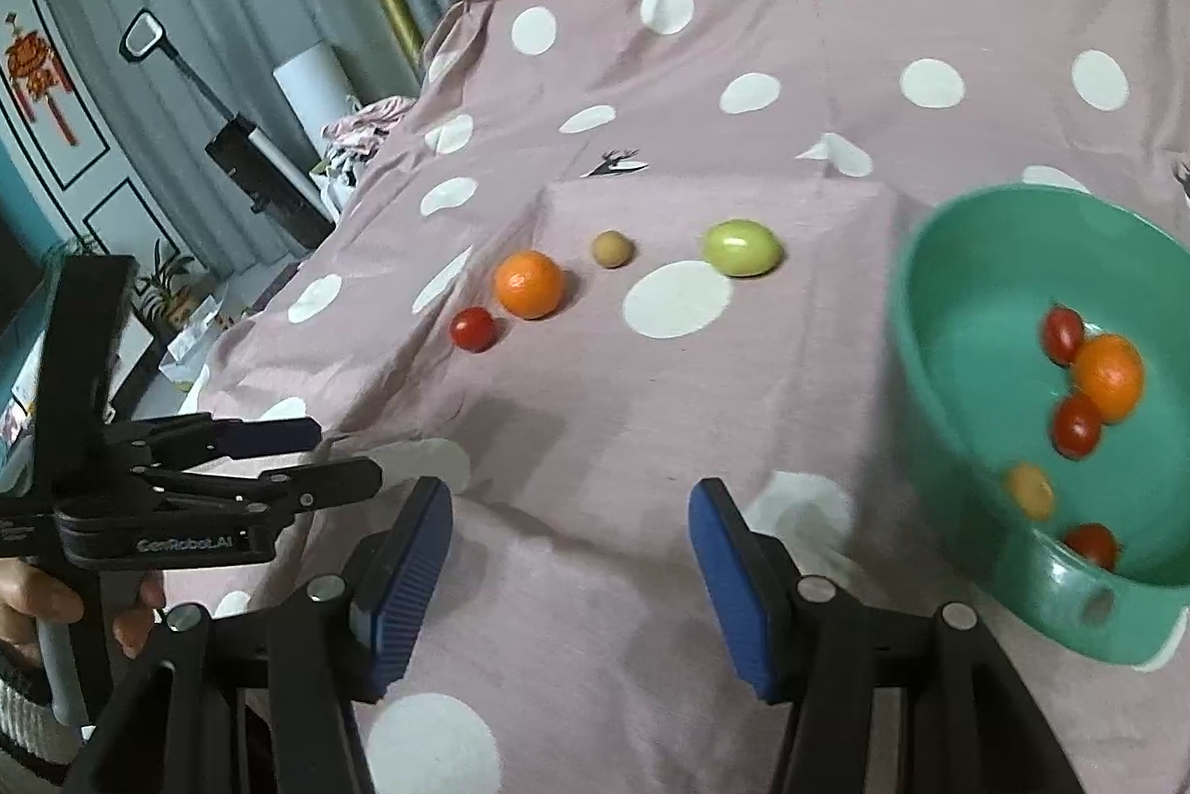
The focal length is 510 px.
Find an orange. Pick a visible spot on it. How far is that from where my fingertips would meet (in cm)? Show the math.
Where the fingertips would meet: at (579, 499), depth ≈ 12.9 cm
Orange: at (528, 282), depth ≈ 32.8 cm
Ahead = object depth - fingertip depth = 32.8 - 12.9 = 19.9 cm
Right of the fingertips ≈ -3.2 cm
Down from the fingertips ≈ -8.5 cm
Total distance = √(ahead² + right² + down²) = √(19.9² + (-3.2)² + (-8.5)²) = 21.9 cm
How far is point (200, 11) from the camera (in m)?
1.010
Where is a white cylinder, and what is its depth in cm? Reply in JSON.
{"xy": [314, 82], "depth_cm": 100.0}
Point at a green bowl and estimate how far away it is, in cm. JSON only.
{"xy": [978, 278], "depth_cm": 19.6}
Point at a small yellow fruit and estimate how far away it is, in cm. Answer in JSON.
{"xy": [611, 248], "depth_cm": 35.0}
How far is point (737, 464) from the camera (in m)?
0.219
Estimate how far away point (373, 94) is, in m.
1.175
